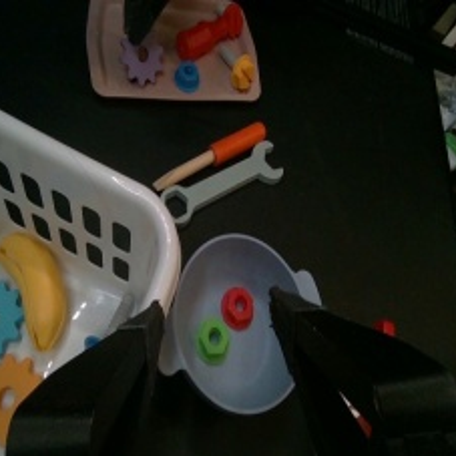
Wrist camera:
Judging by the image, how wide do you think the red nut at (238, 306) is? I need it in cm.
3.0
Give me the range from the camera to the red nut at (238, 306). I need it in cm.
31.6
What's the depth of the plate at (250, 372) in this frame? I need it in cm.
30.2
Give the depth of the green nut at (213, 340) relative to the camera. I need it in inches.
11.9
